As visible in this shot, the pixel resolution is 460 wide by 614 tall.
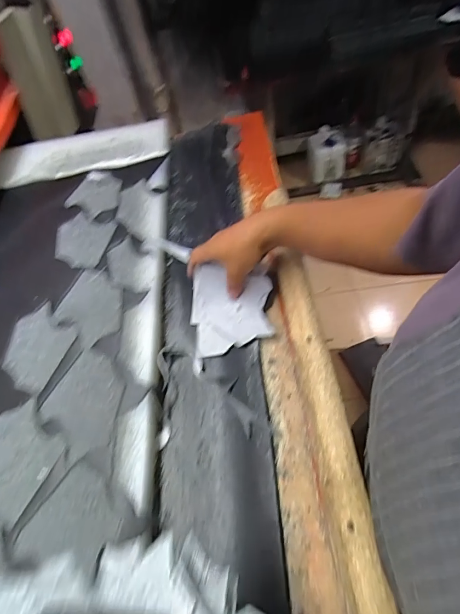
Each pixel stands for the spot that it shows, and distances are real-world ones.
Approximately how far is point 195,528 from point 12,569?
0.186 meters

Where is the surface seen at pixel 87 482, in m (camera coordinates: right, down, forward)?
(-0.160, 0.197, 0.430)

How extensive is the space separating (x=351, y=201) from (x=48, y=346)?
447 millimetres

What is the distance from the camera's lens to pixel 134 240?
63.4cm

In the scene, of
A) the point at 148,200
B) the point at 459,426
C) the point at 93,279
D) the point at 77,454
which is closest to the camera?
the point at 459,426

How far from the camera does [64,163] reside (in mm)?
752

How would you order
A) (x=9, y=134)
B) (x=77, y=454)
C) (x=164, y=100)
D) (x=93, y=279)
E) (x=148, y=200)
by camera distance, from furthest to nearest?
(x=164, y=100) → (x=9, y=134) → (x=148, y=200) → (x=93, y=279) → (x=77, y=454)

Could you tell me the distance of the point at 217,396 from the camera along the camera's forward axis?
49.8 centimetres

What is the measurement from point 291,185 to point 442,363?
1974 mm

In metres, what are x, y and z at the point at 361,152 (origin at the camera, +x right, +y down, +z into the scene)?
(0.656, -0.774, 1.908)

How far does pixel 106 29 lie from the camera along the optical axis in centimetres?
151.8

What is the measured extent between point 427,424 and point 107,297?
1.545ft

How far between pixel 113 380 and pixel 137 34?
1593mm

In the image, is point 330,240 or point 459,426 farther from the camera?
point 330,240

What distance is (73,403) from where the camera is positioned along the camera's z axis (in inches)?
19.22

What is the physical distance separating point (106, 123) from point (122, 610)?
6.457 feet

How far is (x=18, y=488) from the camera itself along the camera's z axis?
0.433 m

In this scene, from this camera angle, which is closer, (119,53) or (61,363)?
(61,363)

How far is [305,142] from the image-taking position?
1958mm

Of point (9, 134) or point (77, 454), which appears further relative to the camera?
point (9, 134)

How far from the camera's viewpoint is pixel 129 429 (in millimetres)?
460

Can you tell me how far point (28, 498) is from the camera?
16.80 inches

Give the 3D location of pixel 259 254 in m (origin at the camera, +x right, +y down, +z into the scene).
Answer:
(0.039, -0.069, 0.496)
